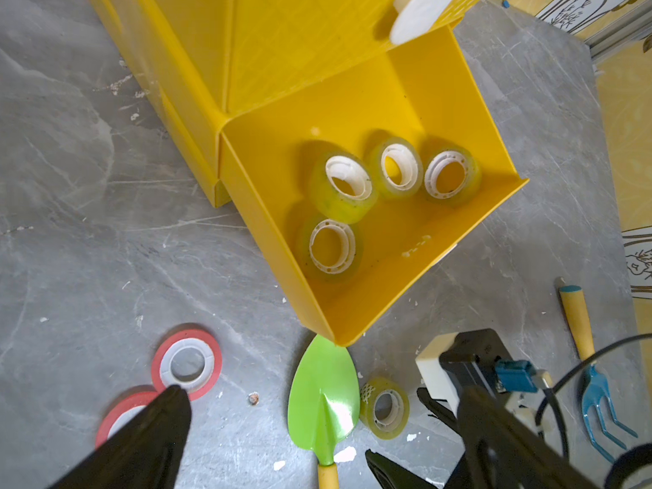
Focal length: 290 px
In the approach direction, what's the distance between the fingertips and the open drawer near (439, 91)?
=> 7.8 inches
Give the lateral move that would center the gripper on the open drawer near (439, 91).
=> right 3.9 inches
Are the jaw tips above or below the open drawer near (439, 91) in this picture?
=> below
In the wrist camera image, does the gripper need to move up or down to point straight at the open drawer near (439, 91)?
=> up
